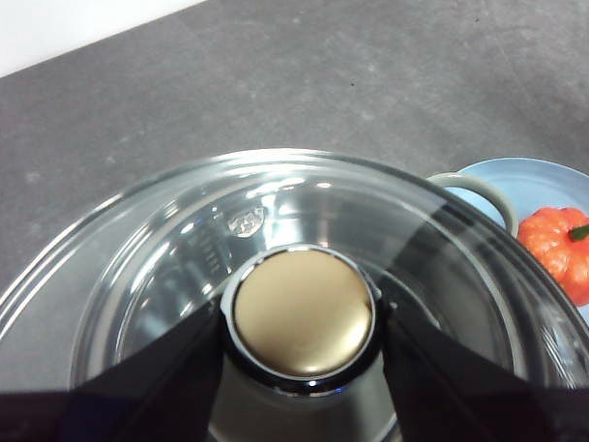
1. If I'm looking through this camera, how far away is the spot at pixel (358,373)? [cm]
10.5 cm
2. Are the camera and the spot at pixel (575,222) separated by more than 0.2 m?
yes
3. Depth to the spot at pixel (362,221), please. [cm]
19.2 cm
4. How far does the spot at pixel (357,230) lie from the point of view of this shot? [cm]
19.3 cm
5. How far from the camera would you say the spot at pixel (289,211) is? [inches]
7.7 in
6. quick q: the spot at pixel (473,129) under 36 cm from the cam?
no
